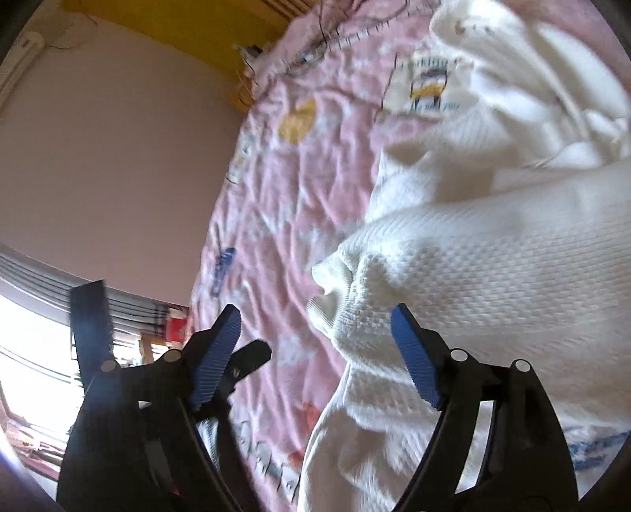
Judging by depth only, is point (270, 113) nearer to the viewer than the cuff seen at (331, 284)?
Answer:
no
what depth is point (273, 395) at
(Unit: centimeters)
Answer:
29.5
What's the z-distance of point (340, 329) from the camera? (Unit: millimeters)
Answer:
212
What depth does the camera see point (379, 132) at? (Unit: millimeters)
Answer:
314
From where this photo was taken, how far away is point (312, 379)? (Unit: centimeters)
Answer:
26.2
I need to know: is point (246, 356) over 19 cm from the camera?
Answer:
no
